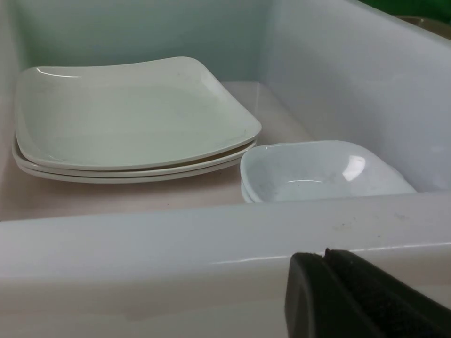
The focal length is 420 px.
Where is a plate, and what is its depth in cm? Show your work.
Position in the image: (141, 116)
Opposite edges: (16, 123), (243, 107)
Size in pixels = √((243 − 16)² + (123 − 107)²) = 228 px
Physical size ≈ 23.9 cm
Distance = focal length × physical size ÷ size in pixels = 420 × 23.9 ÷ 228 = 44.0 cm
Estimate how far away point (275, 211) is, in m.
0.16
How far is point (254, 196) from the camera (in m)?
0.32
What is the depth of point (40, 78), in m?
0.52
